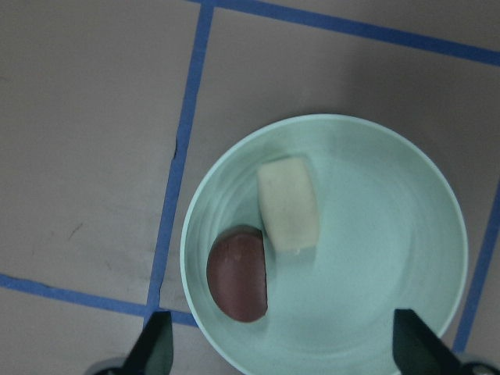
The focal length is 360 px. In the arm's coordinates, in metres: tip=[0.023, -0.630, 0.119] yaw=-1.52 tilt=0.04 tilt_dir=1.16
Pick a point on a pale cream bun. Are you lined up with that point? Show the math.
Pale cream bun: pixel (290, 203)
Spot straight below the gripper: (273, 250)
Error right in the picture ~ 0.012 m
Error up in the picture ~ 0.037 m
Picture right, in the arm's axes = (cos(yaw), sin(yaw)) = (cos(-1.52), sin(-1.52)) = (0.051, -0.999)
Picture up, in the arm's axes = (-sin(yaw), cos(yaw)) = (0.999, 0.051)
Move = error right * picture right + error up * picture up = 0.012 * (0.051, -0.999) + 0.037 * (0.999, 0.051) = (0.038, -0.010) m
Goal = tip + move = (0.023, -0.630) + (0.038, -0.010) = (0.061, -0.640) m
Length of the move = sqrt(0.038**2 + (-0.010)**2) = 0.039 m
Lined up (within 0.02 m)? 0.039 >= 0.02, so no
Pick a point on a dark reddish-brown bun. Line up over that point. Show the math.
Dark reddish-brown bun: pixel (238, 274)
Spot straight below the gripper: (273, 250)
Error right in the picture ~ -0.023 m
Error up in the picture ~ -0.005 m
Picture right, in the arm's axes = (cos(yaw), sin(yaw)) = (cos(-1.52), sin(-1.52)) = (0.051, -0.999)
Picture up, in the arm's axes = (-sin(yaw), cos(yaw)) = (0.999, 0.051)
Move = error right * picture right + error up * picture up = -0.023 * (0.051, -0.999) + (-0.005) * (0.999, 0.051) = (-0.006, 0.023) m
Goal = tip + move = (0.023, -0.630) + (-0.006, 0.023) = (0.017, -0.607) m
Length of the move = sqrt((-0.006)**2 + 0.023**2) = 0.024 m
Lined up before the move (within 0.02 m)? 0.024 >= 0.02, so no
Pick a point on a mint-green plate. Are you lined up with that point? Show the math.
Mint-green plate: pixel (374, 258)
Spot straight below the gripper: (273, 250)
Error right in the picture ~ 0.077 m
Error up in the picture ~ -0.006 m
Picture right, in the arm's axes = (cos(yaw), sin(yaw)) = (cos(-1.52), sin(-1.52)) = (0.051, -0.999)
Picture up, in the arm's axes = (-sin(yaw), cos(yaw)) = (0.999, 0.051)
Move = error right * picture right + error up * picture up = 0.077 * (0.051, -0.999) + (-0.006) * (0.999, 0.051) = (-0.002, -0.077) m
Goal = tip + move = (0.023, -0.630) + (-0.002, -0.077) = (0.021, -0.707) m
Length of the move = sqrt((-0.002)**2 + (-0.077)**2) = 0.077 m
Lined up (within 0.02 m)? 0.077 >= 0.02, so no
